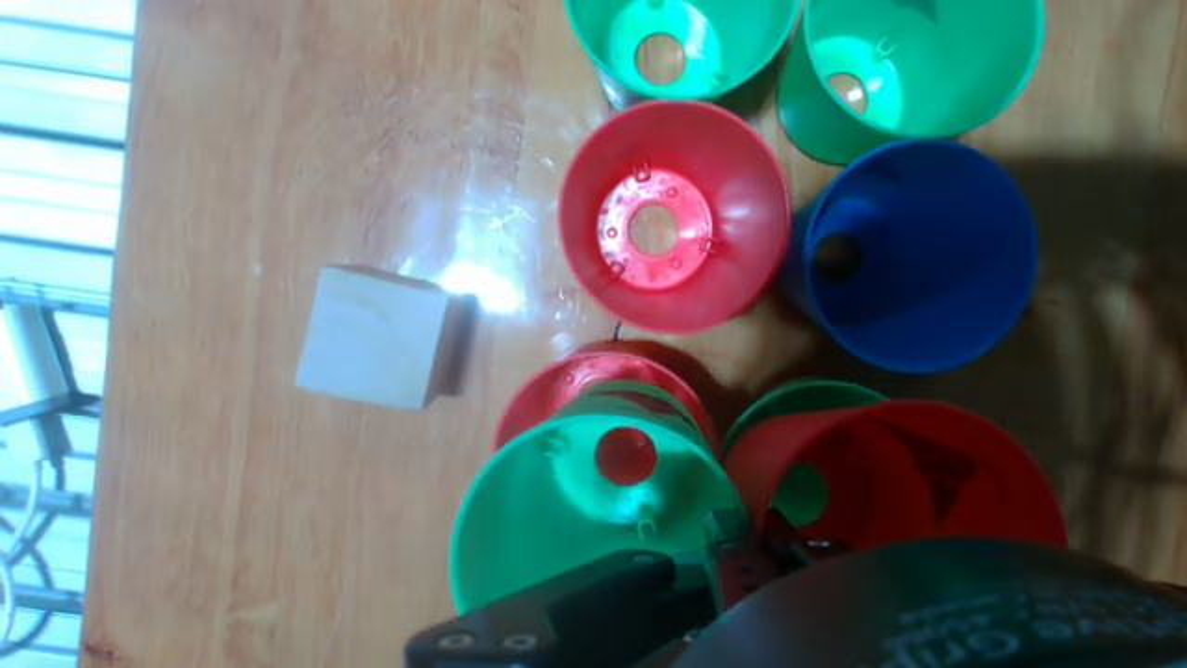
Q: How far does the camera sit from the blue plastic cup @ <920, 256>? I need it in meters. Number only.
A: 0.343
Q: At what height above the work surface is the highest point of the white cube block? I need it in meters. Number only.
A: 0.053
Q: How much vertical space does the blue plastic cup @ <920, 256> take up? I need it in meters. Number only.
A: 0.090
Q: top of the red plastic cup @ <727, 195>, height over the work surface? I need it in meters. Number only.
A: 0.083
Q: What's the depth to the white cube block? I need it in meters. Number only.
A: 0.316
